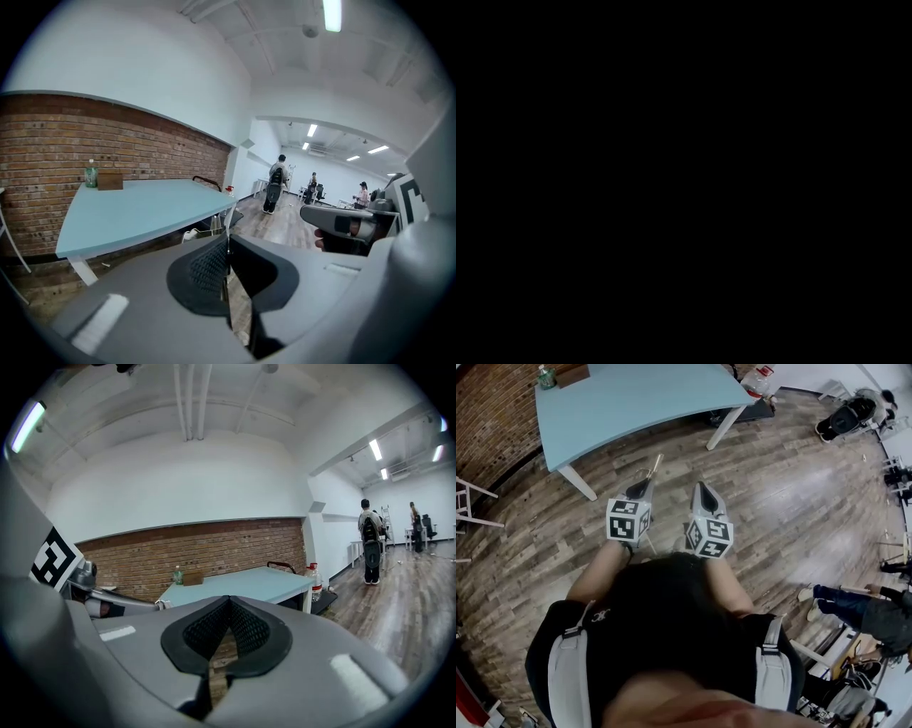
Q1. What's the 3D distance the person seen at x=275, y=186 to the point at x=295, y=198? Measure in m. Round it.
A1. about 3.7 metres

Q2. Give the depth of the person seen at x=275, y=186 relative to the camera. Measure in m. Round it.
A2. about 2.4 metres

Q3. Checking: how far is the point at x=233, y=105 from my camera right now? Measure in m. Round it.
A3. about 1.6 metres

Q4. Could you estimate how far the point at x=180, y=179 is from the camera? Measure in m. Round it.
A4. about 1.3 metres

